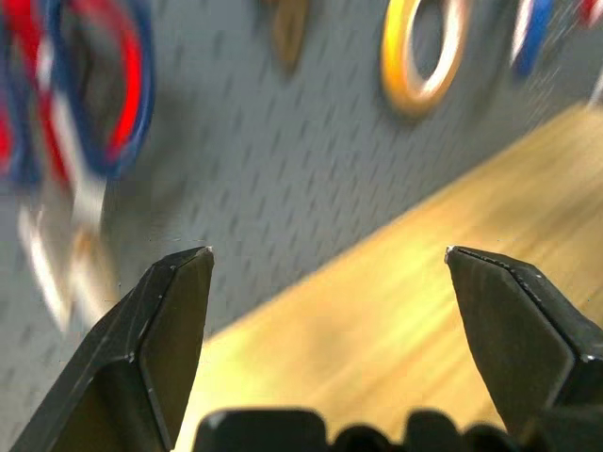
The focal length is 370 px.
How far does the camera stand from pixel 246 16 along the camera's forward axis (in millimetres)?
218

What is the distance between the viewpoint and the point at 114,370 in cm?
6.1

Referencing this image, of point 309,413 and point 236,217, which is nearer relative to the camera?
point 309,413

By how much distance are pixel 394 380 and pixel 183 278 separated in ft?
0.805

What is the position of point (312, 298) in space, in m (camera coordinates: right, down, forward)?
(0.010, 0.065, 0.341)

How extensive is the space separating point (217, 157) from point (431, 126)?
0.257 meters

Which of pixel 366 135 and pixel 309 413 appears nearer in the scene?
pixel 309 413

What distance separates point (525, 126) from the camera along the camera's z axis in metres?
0.548

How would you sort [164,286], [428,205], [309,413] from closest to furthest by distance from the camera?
1. [309,413]
2. [164,286]
3. [428,205]

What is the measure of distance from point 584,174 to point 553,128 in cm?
9.3

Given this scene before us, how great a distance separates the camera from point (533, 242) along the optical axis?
0.361 meters

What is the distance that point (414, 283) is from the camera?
341 millimetres

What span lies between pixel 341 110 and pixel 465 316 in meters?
0.241

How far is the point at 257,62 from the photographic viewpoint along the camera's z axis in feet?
0.783

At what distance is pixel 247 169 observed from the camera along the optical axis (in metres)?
0.280

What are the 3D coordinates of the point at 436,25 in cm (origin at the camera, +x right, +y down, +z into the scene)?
(11.8, -17.7, 32.2)

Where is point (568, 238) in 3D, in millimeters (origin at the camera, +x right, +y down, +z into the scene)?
(262, 11, 360)

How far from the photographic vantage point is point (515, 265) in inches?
3.21

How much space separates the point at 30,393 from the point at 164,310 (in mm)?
283

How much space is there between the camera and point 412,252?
1.193 feet

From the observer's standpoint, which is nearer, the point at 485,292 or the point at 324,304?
the point at 485,292

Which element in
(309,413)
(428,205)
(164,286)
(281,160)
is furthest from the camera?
(428,205)

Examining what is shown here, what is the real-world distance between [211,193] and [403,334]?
0.629ft
